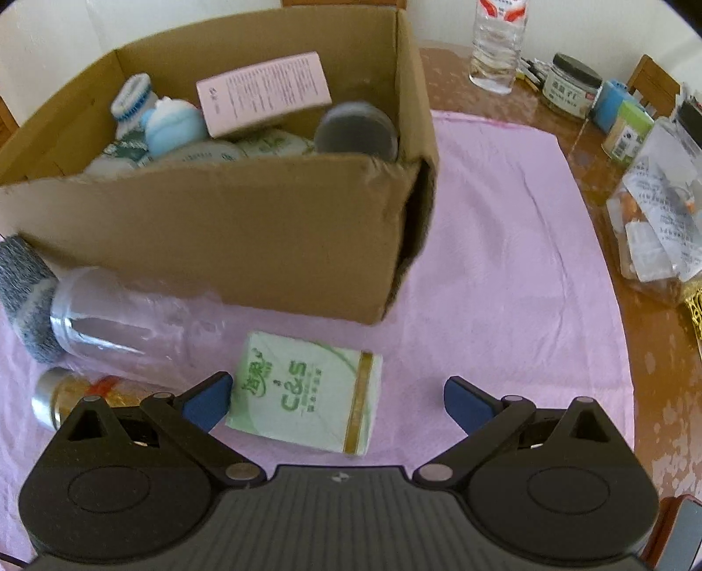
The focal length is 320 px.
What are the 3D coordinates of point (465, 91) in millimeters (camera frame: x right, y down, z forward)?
(146, -243, 301)

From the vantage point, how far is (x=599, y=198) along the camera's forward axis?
0.221 m

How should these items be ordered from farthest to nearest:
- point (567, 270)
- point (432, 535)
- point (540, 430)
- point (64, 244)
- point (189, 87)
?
1. point (189, 87)
2. point (567, 270)
3. point (64, 244)
4. point (540, 430)
5. point (432, 535)

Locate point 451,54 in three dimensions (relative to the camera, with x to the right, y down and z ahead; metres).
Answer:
(0.171, -0.377, 0.372)

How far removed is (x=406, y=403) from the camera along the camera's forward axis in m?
0.147

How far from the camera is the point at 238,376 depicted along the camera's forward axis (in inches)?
5.25

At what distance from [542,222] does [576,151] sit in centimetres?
16.1

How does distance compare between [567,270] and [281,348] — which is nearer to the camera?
[281,348]

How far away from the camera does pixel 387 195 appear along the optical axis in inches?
3.27

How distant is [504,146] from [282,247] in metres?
0.245

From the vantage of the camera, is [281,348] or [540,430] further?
[281,348]

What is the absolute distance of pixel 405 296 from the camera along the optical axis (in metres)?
0.173

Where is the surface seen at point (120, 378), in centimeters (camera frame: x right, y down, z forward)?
(-9.7, 3.4, 11.8)

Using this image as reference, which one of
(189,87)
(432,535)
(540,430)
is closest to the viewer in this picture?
(432,535)

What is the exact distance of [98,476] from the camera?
0.044m

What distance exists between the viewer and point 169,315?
120 mm

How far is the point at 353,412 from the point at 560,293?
0.495ft

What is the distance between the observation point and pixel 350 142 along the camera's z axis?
0.183 meters

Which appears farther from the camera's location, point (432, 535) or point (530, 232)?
point (530, 232)

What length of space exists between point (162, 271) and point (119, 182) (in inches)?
2.16

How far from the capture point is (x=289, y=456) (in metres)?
0.136

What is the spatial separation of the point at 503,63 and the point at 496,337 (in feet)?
1.099

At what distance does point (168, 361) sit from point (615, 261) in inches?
11.79
